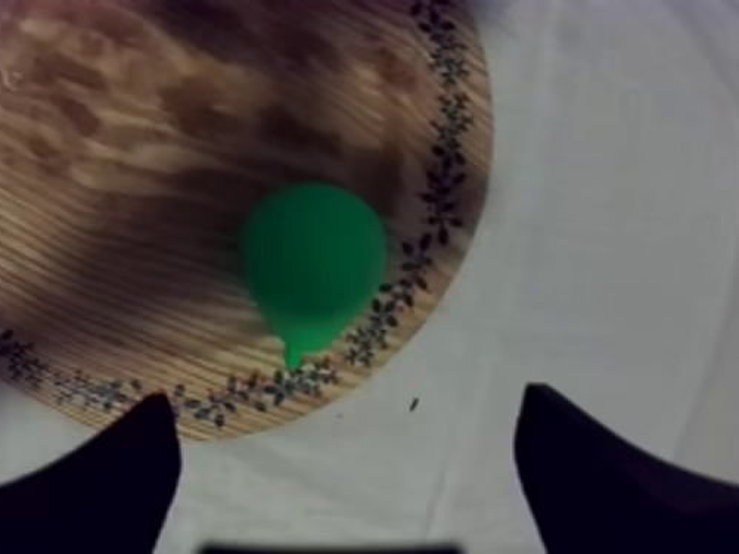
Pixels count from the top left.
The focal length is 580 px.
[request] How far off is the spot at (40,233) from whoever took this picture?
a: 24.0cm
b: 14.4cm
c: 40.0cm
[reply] a
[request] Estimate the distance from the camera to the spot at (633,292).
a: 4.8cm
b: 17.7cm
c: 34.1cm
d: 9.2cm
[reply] c
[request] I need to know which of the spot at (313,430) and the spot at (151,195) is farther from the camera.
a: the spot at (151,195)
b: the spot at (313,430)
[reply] b
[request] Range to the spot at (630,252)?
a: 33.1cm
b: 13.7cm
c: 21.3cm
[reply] a
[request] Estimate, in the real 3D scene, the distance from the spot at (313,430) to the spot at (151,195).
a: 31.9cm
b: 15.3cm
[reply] b
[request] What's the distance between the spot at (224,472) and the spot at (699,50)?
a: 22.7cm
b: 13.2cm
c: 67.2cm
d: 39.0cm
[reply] d
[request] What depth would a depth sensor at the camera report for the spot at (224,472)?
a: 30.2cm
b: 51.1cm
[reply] a
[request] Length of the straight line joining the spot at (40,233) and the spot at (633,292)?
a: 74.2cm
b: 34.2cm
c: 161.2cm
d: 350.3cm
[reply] b
